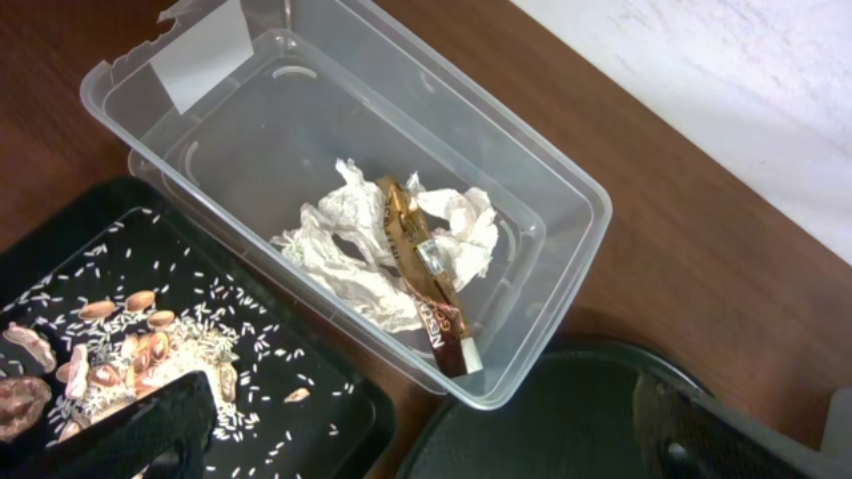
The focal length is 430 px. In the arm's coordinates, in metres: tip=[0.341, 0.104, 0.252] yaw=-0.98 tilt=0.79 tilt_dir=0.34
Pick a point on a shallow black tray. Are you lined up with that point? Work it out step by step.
Shallow black tray: pixel (152, 232)
Going straight down, the gripper lands at: (343, 379)
Error right in the picture ~ -0.153 m
Error up in the picture ~ 0.105 m
Picture right, in the arm's axes = (cos(yaw), sin(yaw)) = (cos(-0.98), sin(-0.98)) = (0.557, -0.830)
Picture up, in the arm's axes = (-sin(yaw), cos(yaw)) = (0.830, 0.557)
Move = error right * picture right + error up * picture up = -0.153 * (0.557, -0.830) + 0.105 * (0.830, 0.557) = (0.002, 0.185) m
New position = tip + move = (0.341, 0.104) + (0.002, 0.185) = (0.343, 0.289) m
Distance to move = sqrt(0.002**2 + 0.185**2) = 0.185 m
Lined up (within 0.02 m)? 0.185 >= 0.02, so no
